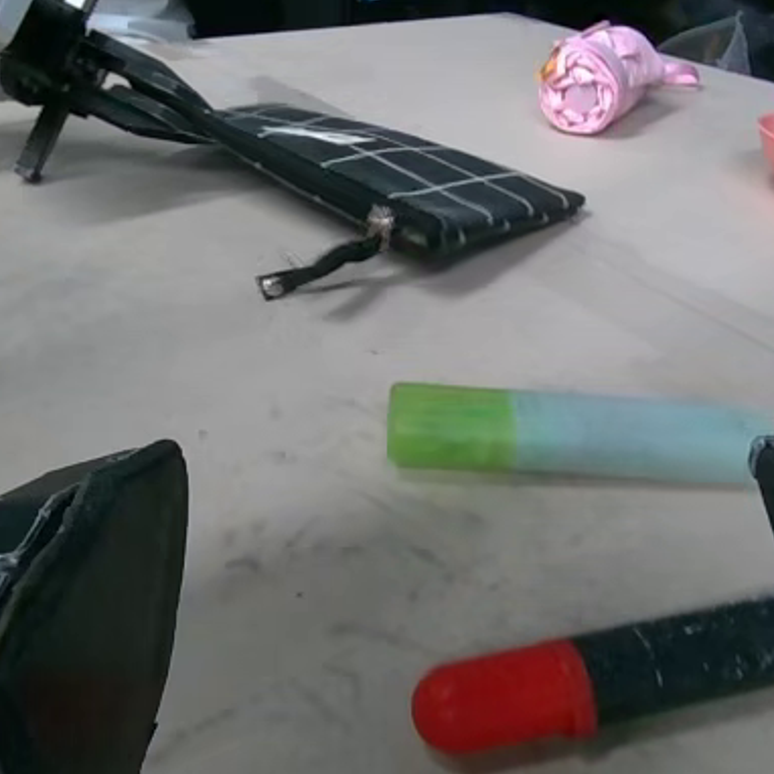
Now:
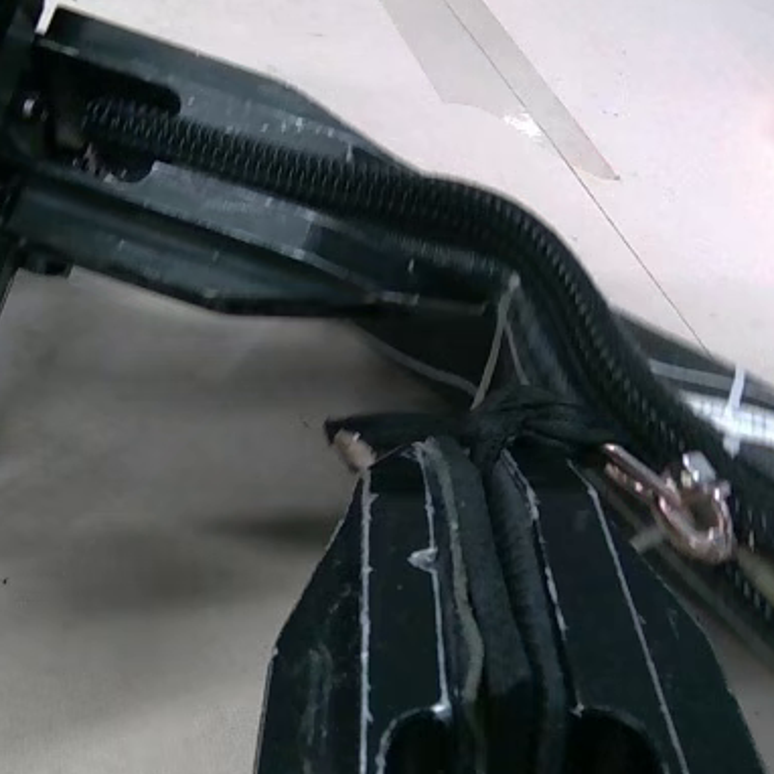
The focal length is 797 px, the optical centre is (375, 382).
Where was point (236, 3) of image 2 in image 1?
hidden
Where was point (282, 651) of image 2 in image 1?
on the gripper
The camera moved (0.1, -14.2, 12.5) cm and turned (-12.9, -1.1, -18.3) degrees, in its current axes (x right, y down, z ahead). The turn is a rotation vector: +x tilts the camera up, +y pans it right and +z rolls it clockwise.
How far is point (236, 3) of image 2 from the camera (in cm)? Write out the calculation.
Match in image 1: hidden, so can't triangulate
Depth ≈ 30.7 cm
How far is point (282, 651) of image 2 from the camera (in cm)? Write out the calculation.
Match in image 1: it moves with the camera, so can't triangulate
Depth ≈ 6.3 cm
